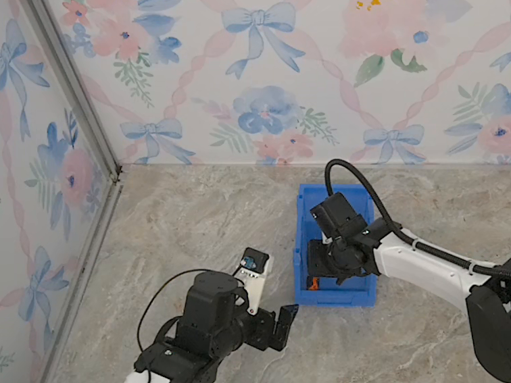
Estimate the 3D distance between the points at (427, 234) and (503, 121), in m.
0.321
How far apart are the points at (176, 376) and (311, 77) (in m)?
0.706
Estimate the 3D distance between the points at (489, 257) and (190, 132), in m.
0.734
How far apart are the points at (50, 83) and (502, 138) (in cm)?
98.9
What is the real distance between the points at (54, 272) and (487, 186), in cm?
96.4
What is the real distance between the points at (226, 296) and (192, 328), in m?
0.058
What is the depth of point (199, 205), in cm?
115.5
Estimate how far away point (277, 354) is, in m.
0.930
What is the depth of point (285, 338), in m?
0.760
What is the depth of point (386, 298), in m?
1.003
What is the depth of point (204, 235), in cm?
110.4
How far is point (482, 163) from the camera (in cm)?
126.0
